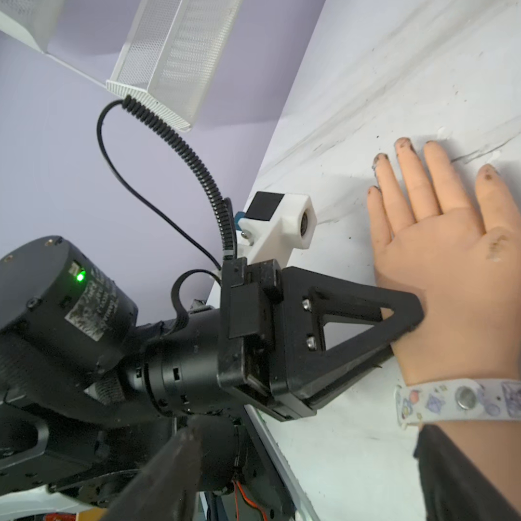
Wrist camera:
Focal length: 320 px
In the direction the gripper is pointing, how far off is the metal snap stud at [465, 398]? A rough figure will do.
About 4 centimetres

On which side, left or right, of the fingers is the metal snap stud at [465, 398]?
Right

